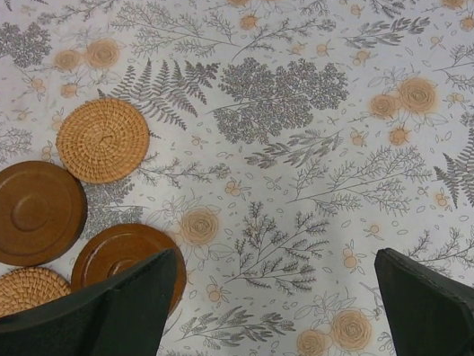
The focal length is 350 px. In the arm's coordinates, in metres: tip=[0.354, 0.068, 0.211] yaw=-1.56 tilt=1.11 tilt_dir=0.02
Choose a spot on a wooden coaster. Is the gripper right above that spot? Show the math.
Wooden coaster: pixel (36, 200)
Where the gripper would land: (280, 281)
Gap right in the picture ≈ -0.251 m
Gap up in the picture ≈ 0.079 m
Picture right, in the arm's axes = (cos(yaw), sin(yaw)) = (cos(-1.56), sin(-1.56)) = (0.011, -1.000)
Picture up, in the arm's axes = (-sin(yaw), cos(yaw)) = (1.000, 0.011)
Move = gap right * picture right + gap up * picture up = -0.251 * (0.011, -1.000) + 0.079 * (1.000, 0.011) = (0.076, 0.252) m
Goal = tip + move = (0.354, 0.068) + (0.076, 0.252) = (0.430, 0.320) m
Length of the move = sqrt(0.076^2 + 0.252^2) = 0.263 m
Lined up (within 0.02 m)? 0.263 >= 0.02, so no
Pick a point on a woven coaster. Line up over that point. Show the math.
Woven coaster: pixel (101, 144)
Where the gripper would land: (280, 281)
Gap right in the picture ≈ -0.191 m
Gap up in the picture ≈ 0.142 m
Picture right, in the arm's axes = (cos(yaw), sin(yaw)) = (cos(-1.56), sin(-1.56)) = (0.011, -1.000)
Picture up, in the arm's axes = (-sin(yaw), cos(yaw)) = (1.000, 0.011)
Move = gap right * picture right + gap up * picture up = -0.191 * (0.011, -1.000) + 0.142 * (1.000, 0.011) = (0.140, 0.193) m
Goal = tip + move = (0.354, 0.068) + (0.140, 0.193) = (0.494, 0.261) m
Length of the move = sqrt(0.140^2 + 0.193^2) = 0.238 m
Already lined up (within 0.02 m)? 0.238 >= 0.02, so no
